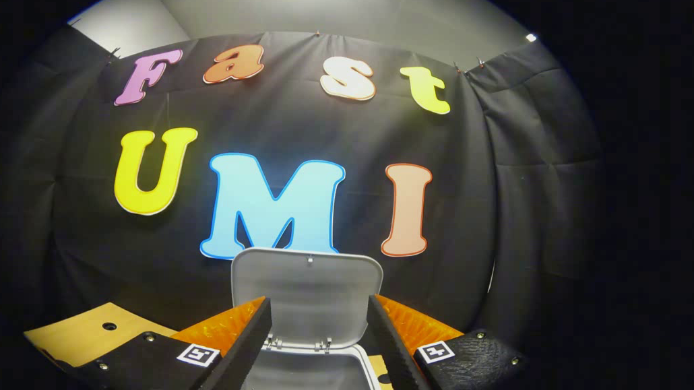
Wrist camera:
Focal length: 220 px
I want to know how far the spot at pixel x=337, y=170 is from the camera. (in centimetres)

52.6 cm

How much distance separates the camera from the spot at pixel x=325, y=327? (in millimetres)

233 mm

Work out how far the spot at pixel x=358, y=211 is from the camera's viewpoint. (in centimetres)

53.2 cm

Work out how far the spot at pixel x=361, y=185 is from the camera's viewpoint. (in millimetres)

541 mm

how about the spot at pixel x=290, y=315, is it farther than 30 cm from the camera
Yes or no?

no

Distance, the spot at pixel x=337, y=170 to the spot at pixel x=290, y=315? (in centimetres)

39.0 cm

